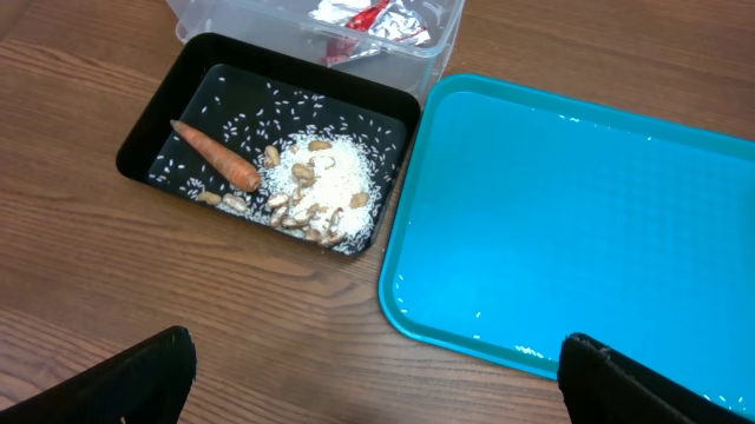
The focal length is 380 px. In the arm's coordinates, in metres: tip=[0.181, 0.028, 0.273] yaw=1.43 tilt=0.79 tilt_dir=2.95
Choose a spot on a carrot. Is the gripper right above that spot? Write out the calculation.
Carrot: at (234, 169)
Where the gripper would land: (362, 345)
Error right in the image: about -0.135 m
Error up in the image: about 0.170 m
Image right, in the arm's axes = (cos(yaw), sin(yaw)) = (cos(1.43), sin(1.43)) = (0.140, 0.990)
Image up, in the arm's axes = (-sin(yaw), cos(yaw)) = (-0.990, 0.140)
Move = error right * image right + error up * image up = -0.135 * (0.140, 0.990) + 0.170 * (-0.990, 0.140) = (-0.187, -0.110) m
Target = tip + move = (0.181, 0.028) + (-0.187, -0.110) = (-0.006, -0.082) m
Length of the move = sqrt((-0.187)^2 + (-0.110)^2) = 0.217 m
Lined up (within 0.02 m)? 0.217 >= 0.02, so no
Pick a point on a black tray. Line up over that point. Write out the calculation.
Black tray: at (261, 72)
Where the gripper would land: (362, 345)
Error right in the image: about -0.125 m
Error up in the image: about 0.299 m
Image right, in the arm's axes = (cos(yaw), sin(yaw)) = (cos(1.43), sin(1.43)) = (0.140, 0.990)
Image up, in the arm's axes = (-sin(yaw), cos(yaw)) = (-0.990, 0.140)
Move = error right * image right + error up * image up = -0.125 * (0.140, 0.990) + 0.299 * (-0.990, 0.140) = (-0.314, -0.082) m
Target = tip + move = (0.181, 0.028) + (-0.314, -0.082) = (-0.133, -0.054) m
Length of the move = sqrt((-0.314)^2 + (-0.082)^2) = 0.325 m
Lined up before the move (within 0.02 m)? 0.325 >= 0.02, so no
